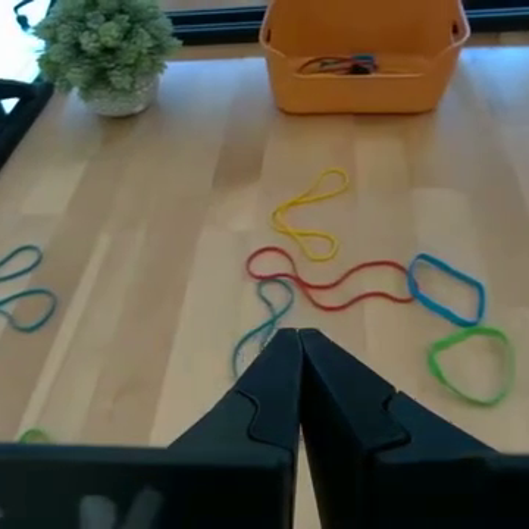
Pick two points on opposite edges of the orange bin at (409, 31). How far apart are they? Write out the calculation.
True size ~ 18.2 cm
Edges: (266, 56), (457, 56)
Apparent size = 457 - 266 = 191 px
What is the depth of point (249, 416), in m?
0.066
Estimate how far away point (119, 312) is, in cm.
37.6
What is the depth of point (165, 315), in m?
0.371
